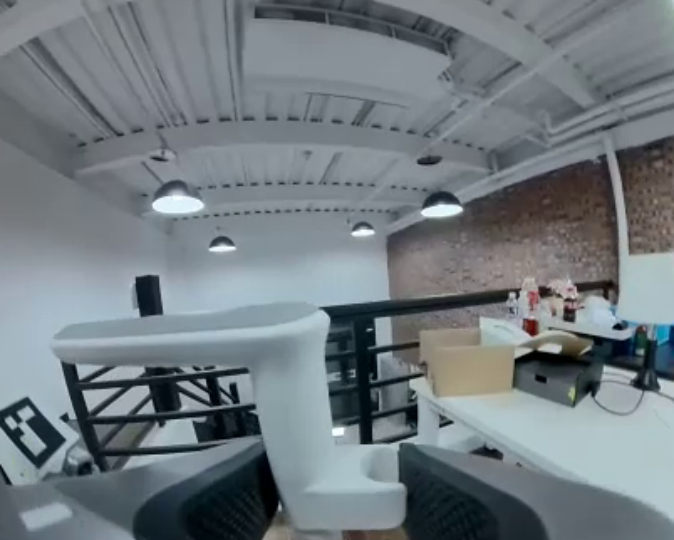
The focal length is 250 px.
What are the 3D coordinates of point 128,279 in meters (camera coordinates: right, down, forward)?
(-3.422, 0.023, 3.523)

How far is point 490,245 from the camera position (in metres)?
3.783

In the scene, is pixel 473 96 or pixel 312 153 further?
pixel 312 153

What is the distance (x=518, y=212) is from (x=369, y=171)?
2.515 meters

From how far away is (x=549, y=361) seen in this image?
57.5 centimetres

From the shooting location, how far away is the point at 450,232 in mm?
4738

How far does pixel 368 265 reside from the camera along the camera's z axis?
6.739 meters

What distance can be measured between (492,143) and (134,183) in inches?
216.39

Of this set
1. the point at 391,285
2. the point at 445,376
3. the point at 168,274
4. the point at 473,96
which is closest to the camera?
the point at 445,376

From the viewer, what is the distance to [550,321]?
3.320ft

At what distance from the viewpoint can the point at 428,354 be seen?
0.700 m

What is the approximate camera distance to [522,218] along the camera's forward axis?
10.527 feet

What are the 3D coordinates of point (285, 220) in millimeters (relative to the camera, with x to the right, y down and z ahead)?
(-1255, -1238, 6283)

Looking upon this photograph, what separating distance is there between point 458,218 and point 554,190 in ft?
6.170

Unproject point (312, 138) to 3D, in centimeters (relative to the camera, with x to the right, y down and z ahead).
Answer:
(-28.0, -154.3, 288.4)

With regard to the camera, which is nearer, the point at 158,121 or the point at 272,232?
the point at 158,121

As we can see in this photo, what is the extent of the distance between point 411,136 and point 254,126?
1965mm

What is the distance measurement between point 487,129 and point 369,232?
307.9 centimetres

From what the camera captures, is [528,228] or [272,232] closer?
[528,228]

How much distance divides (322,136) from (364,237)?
158.28 inches

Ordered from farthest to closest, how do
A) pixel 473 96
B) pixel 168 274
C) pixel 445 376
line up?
pixel 168 274 > pixel 473 96 > pixel 445 376

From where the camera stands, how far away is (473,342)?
0.812m

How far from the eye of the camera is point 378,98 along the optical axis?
211.7 centimetres
